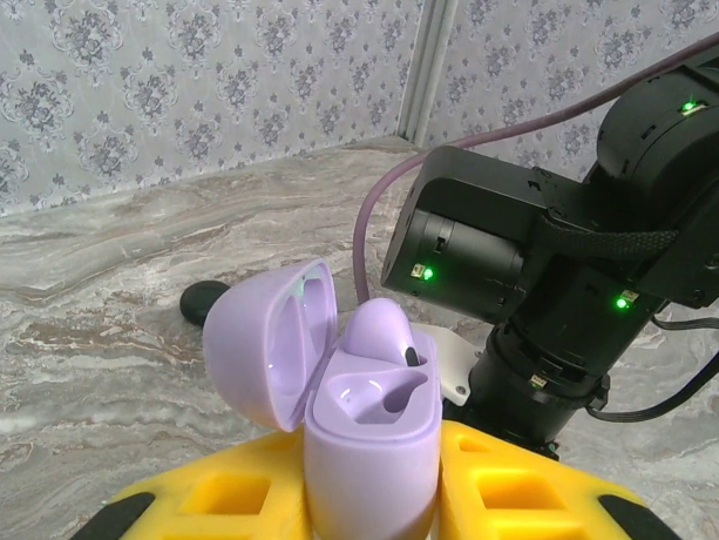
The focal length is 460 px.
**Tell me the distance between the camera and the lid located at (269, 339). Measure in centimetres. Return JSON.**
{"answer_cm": 6.7}

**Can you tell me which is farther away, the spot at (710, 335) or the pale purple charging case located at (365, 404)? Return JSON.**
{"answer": "spot at (710, 335)"}

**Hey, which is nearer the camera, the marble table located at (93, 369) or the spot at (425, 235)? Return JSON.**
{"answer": "spot at (425, 235)"}

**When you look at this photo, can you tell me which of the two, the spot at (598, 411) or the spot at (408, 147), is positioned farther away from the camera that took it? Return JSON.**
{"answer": "spot at (408, 147)"}

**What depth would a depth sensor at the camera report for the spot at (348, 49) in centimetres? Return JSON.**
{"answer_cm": 71.8}

